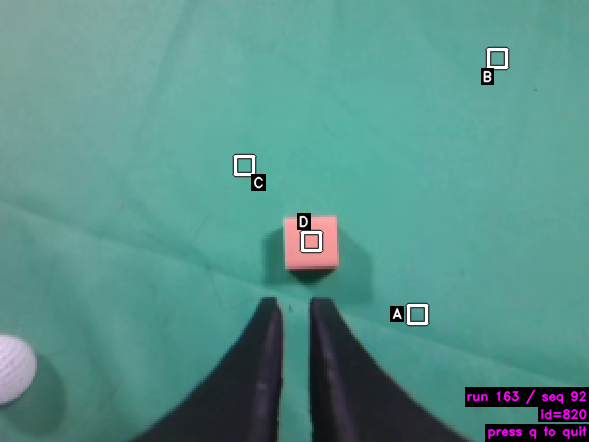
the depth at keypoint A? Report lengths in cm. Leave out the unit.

28.0

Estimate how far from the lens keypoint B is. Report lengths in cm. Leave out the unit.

30.3

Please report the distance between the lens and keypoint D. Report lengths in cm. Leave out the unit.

26.0

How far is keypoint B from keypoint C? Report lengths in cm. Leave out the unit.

18.3

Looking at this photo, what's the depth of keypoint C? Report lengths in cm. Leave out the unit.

30.3

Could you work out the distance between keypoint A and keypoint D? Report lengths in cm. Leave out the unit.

8.3

